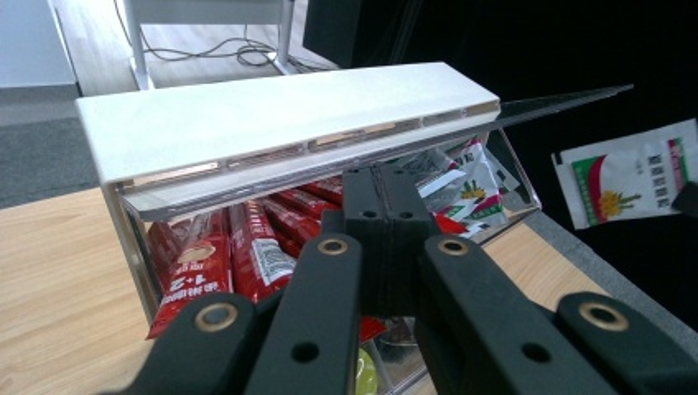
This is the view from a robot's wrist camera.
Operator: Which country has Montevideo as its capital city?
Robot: Montevideo is the capital of Uruguay.
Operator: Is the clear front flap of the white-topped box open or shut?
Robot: The clear flap is open, tilted up and outward.
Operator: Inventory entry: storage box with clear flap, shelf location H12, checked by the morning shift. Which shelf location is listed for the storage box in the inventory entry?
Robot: The storage box is listed at shelf location H12.
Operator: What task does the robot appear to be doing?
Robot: Handling small packets at a storage box.
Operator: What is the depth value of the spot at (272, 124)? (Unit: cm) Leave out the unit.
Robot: 18.5
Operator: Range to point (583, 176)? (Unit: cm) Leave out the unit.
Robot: 28.2
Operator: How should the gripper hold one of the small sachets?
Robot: Gently by an edge, without tearing it.
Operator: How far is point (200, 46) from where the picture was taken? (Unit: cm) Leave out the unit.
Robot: 209.4
